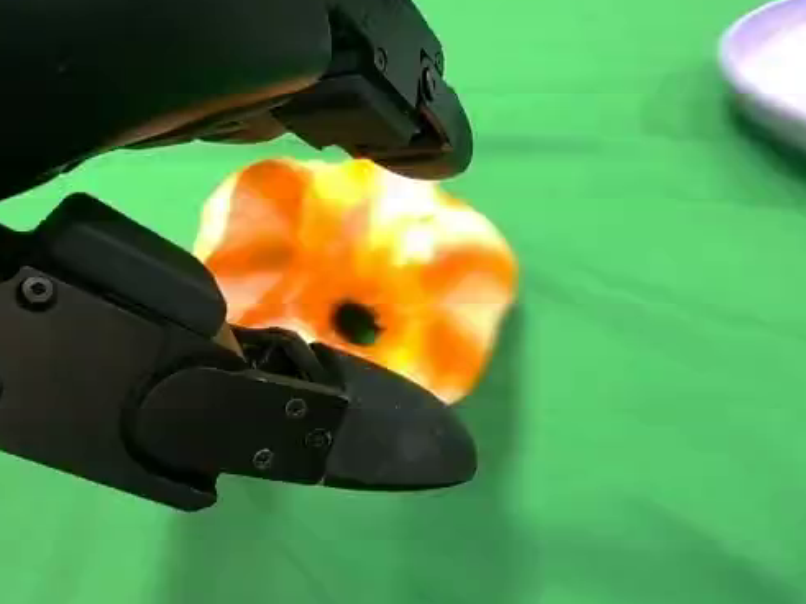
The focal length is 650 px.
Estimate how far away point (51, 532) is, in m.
0.17
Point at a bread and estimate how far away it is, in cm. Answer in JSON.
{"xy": [358, 274], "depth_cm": 20.1}
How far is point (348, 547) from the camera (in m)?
0.15
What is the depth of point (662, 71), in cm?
33.8
